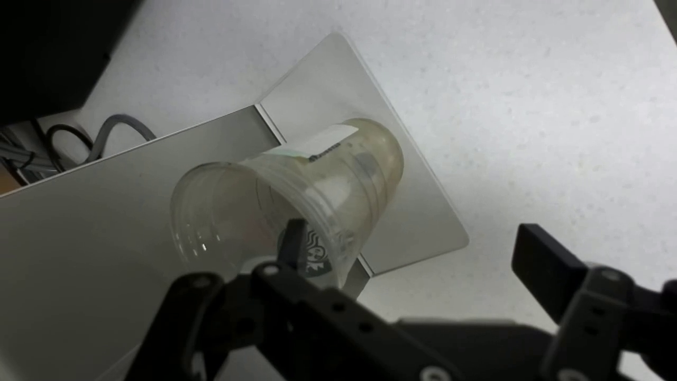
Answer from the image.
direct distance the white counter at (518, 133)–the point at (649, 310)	17 cm
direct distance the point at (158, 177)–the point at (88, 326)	9 cm
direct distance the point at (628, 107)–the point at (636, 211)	7 cm
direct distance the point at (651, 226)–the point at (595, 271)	17 cm
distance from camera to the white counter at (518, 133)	26 cm
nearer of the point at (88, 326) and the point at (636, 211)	The point at (88, 326)
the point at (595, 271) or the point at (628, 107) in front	The point at (595, 271)
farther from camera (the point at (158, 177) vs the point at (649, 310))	The point at (158, 177)
